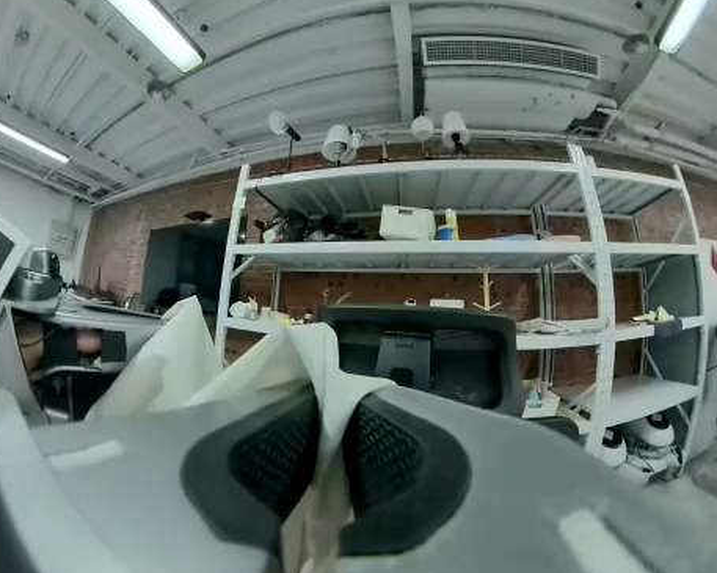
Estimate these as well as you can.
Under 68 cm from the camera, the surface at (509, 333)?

Yes

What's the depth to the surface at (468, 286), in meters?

About 1.561 m

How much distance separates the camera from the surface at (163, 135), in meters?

About 1.828 m

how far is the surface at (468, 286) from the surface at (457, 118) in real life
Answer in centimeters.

About 105.4 cm

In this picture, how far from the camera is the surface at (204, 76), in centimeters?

About 123.7 cm

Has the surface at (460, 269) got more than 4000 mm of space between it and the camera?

No

